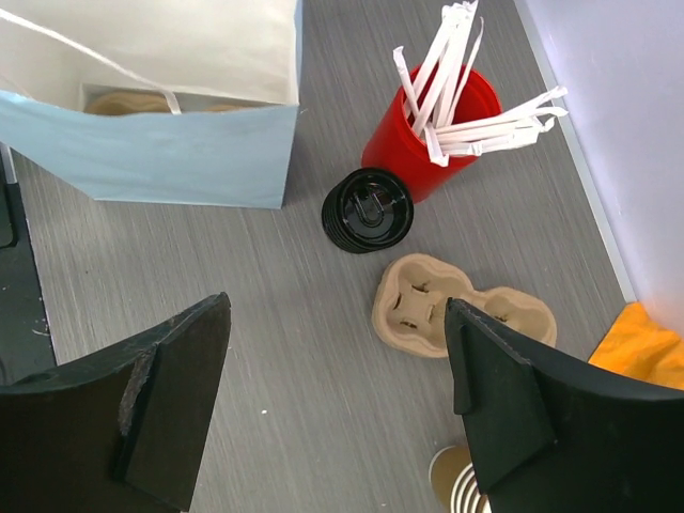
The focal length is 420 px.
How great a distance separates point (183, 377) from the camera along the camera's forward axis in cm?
10.6

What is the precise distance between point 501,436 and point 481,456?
17 millimetres

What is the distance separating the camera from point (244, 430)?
1.502 feet

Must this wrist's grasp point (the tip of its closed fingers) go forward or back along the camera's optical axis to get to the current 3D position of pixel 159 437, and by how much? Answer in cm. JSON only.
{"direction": "back", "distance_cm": 5.6}

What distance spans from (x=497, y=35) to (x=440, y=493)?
619 millimetres

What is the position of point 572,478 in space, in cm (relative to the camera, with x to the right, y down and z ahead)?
(3.8, 3.7, 6.9)

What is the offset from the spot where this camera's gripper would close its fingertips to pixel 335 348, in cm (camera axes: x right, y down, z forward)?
(-0.7, 9.1, 34.3)

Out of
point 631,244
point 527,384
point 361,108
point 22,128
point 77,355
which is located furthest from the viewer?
point 631,244

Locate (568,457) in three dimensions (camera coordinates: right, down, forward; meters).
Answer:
(0.037, 0.033, 0.068)

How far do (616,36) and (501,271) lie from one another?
34.3 cm

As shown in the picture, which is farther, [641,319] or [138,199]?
[641,319]

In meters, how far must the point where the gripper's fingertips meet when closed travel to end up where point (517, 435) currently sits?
0.076

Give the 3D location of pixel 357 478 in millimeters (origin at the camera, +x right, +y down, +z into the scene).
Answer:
(16, 253, 473)

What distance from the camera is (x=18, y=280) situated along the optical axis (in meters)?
0.438

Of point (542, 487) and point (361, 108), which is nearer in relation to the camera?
point (542, 487)

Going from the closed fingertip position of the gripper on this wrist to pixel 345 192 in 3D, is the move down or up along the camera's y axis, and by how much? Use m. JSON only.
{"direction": "up", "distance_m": 0.085}

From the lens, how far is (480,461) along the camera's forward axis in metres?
0.110

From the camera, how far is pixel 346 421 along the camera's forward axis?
481 mm

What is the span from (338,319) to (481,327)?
394 mm

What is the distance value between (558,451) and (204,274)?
0.451 meters

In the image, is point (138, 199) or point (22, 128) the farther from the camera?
point (138, 199)

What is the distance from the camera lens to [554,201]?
0.588m

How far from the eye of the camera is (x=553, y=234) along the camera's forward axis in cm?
57.8

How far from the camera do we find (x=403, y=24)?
1.927 ft

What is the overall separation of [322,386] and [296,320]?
0.082 meters

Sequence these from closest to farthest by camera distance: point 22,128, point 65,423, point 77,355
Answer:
1. point 65,423
2. point 22,128
3. point 77,355

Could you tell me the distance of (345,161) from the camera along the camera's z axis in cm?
53.4
